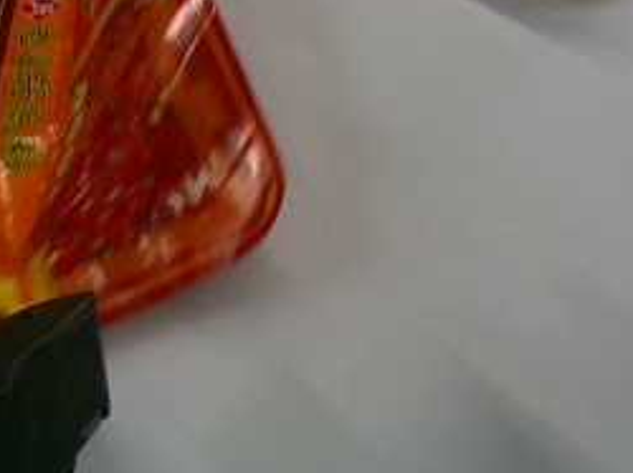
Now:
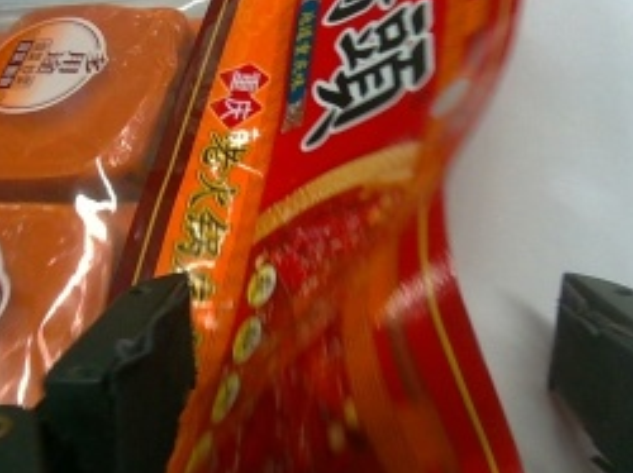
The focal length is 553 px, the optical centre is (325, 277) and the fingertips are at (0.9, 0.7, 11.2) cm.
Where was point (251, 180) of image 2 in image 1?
[62, 55]
